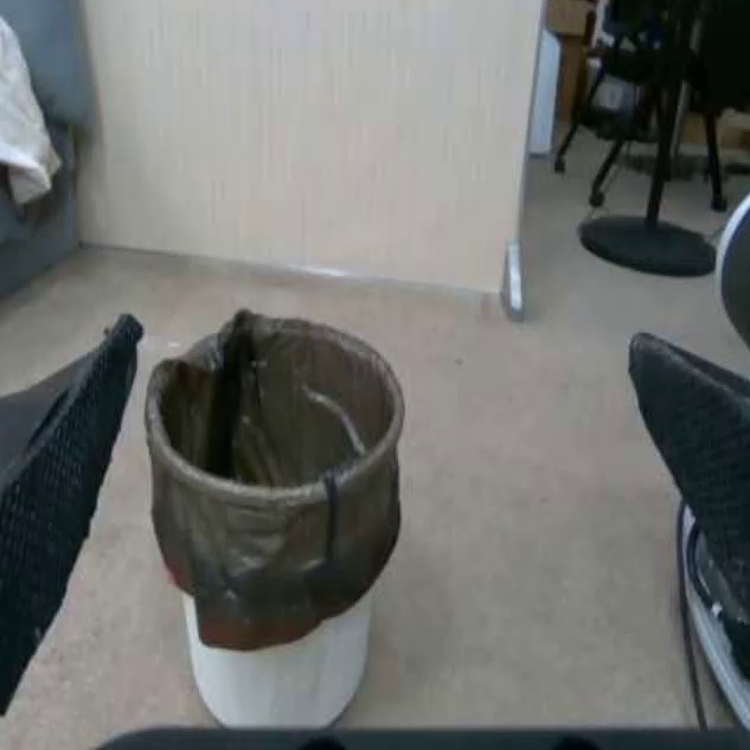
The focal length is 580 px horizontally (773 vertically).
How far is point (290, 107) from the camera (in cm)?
141.4
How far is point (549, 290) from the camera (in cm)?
152.3
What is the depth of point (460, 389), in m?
1.12
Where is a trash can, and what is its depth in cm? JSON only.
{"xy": [276, 418], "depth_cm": 68.8}
